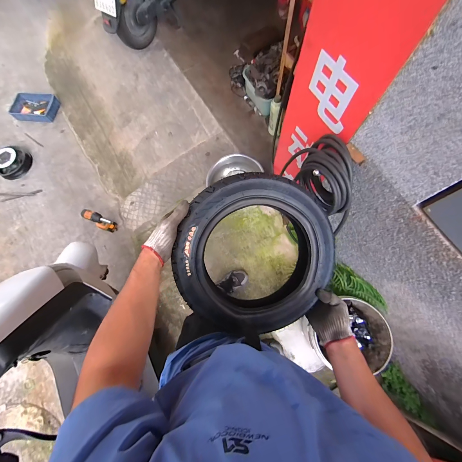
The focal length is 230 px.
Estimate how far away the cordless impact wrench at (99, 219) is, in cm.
159.7
